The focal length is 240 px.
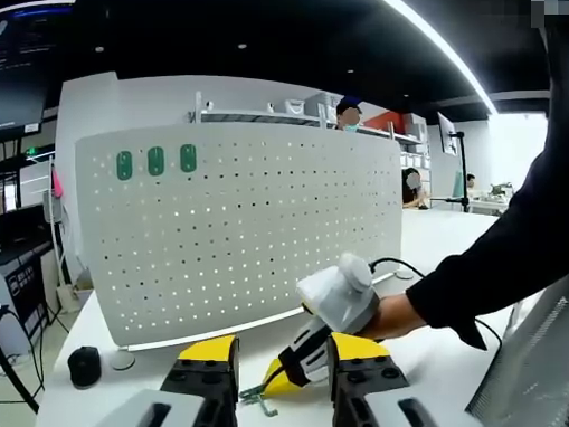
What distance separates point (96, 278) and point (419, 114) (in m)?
6.036

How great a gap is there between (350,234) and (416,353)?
11.50 inches

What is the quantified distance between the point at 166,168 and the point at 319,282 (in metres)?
0.274

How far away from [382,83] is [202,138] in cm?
406.4

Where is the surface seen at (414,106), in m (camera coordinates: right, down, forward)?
(2.796, -2.337, 4.182)

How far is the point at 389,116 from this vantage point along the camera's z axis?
434.8cm

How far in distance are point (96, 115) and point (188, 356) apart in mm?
3101

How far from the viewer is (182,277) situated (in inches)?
13.80

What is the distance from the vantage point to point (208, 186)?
0.360 meters

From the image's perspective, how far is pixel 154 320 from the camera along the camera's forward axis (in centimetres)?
33.0

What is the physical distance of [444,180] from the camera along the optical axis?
181.63 inches

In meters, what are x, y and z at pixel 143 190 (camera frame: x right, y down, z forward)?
(-0.213, -0.037, 0.313)

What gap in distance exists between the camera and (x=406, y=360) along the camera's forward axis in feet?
0.889

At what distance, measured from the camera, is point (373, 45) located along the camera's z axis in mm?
2349

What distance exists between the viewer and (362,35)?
2159 mm

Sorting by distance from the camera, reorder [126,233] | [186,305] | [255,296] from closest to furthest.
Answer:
[126,233] < [186,305] < [255,296]

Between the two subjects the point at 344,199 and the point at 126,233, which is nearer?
the point at 126,233

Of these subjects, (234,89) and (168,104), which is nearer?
(168,104)

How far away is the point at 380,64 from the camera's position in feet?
9.090

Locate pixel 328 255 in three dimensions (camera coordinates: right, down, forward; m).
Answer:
(0.091, 0.087, 0.483)

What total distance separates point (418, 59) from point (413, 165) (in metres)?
2.023

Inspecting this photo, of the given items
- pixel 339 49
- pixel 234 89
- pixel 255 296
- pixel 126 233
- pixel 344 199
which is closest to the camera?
pixel 126 233
